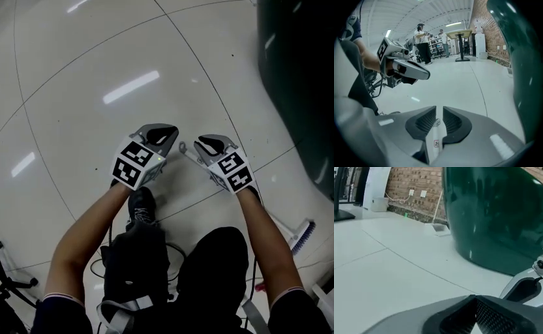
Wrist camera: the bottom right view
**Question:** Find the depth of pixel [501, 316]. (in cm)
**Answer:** 5.1 centimeters

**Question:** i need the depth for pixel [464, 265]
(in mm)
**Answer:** 546 millimeters

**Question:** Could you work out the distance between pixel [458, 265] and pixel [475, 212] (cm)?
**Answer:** 30.7 centimeters

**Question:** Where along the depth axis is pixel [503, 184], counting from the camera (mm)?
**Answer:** 292 millimeters

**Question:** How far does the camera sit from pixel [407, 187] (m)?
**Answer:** 1.389 meters

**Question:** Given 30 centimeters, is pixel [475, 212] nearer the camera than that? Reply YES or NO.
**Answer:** NO

